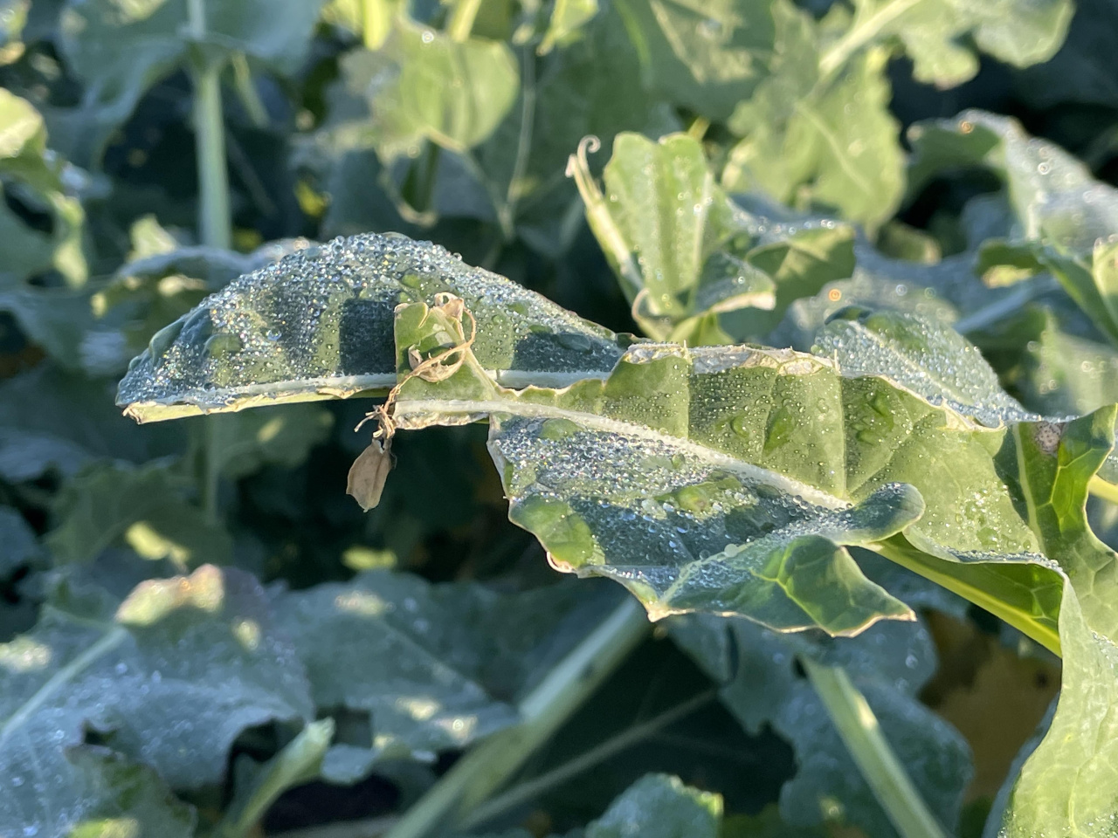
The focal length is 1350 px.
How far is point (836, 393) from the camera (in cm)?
31.4
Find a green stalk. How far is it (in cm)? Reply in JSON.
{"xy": [970, 594], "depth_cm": 31.1}
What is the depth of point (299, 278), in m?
0.314
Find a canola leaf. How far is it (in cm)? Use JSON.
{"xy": [346, 332], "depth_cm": 30.7}
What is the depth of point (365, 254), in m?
0.321
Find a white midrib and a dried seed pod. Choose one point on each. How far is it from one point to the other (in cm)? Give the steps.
White midrib: pixel (621, 429), depth: about 30.8 cm
Dried seed pod: pixel (370, 474), depth: about 31.5 cm
Offset in the image plane: about 5.9 cm
Depth offset = 31.5 - 30.8 = 0.7 cm
Straight-line distance = sqrt(offset in the image plane^2 + depth offset^2) = sqrt(5.9^2 + 0.7^2) = 5.9 cm
